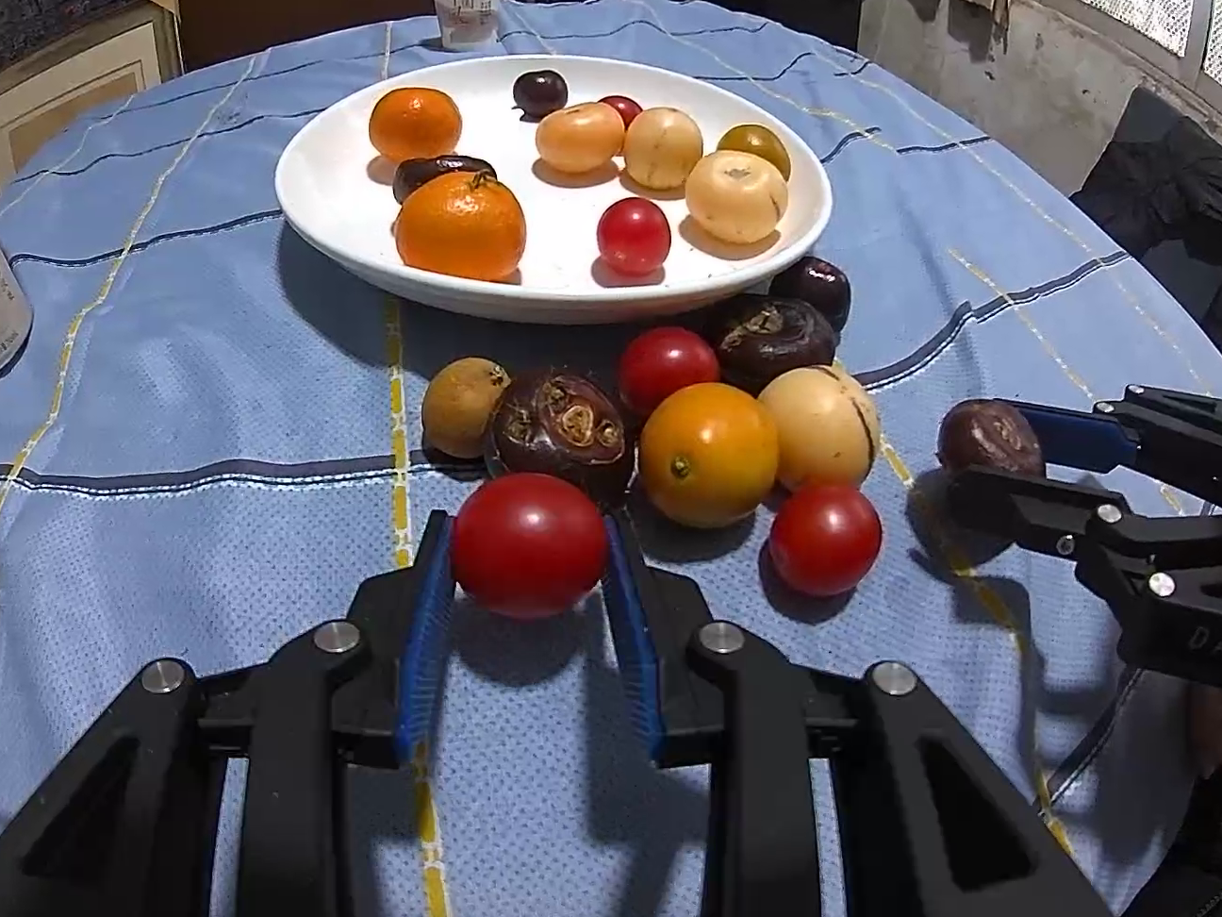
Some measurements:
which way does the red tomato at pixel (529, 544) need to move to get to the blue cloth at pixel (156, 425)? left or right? left
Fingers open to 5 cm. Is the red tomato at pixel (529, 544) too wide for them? No
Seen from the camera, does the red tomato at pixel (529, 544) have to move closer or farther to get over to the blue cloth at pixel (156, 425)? farther
